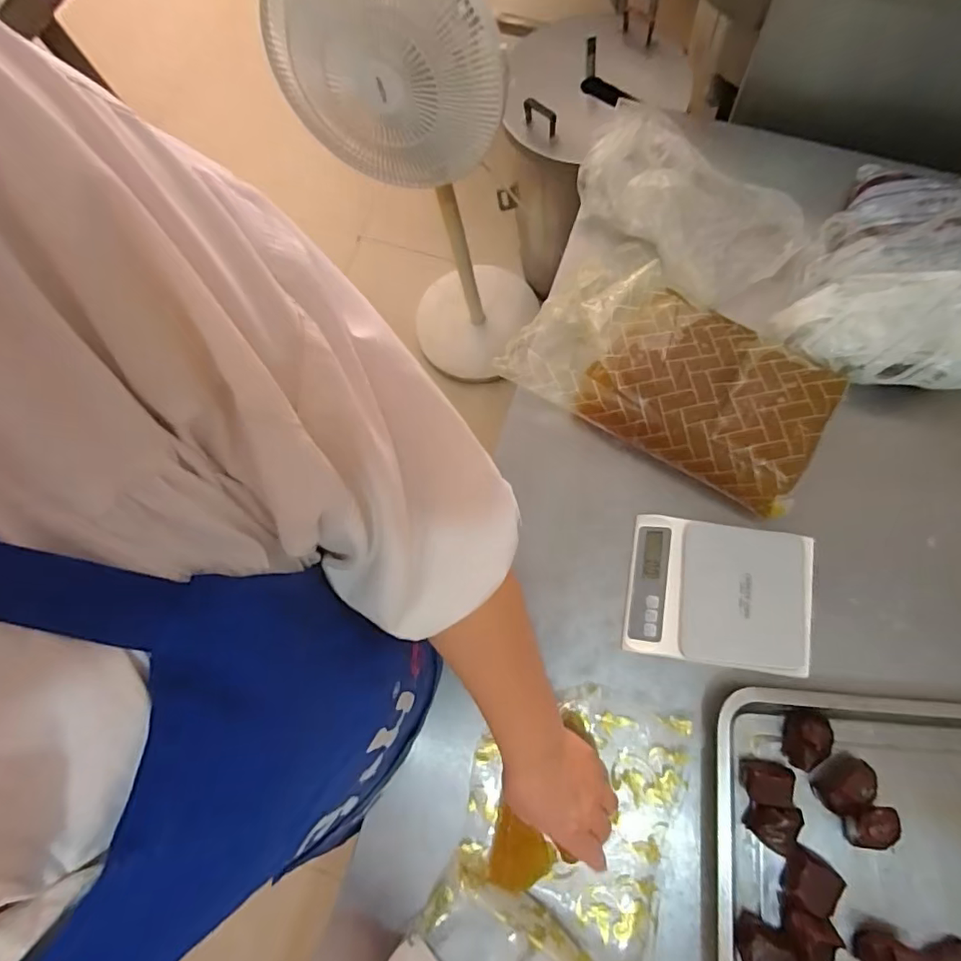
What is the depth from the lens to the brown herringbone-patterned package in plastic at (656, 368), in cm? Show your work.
Opposite edges: (546, 300), (813, 455)
True size across the view ≈ 34.8 cm
Size in pixels = √((813 − 546)² + (455 − 300)²) = 309 px
Focal length ≈ 540 px
Depth = focal length × true size ÷ size in pixels = 540 × 34.8 ÷ 309 = 60.8 cm
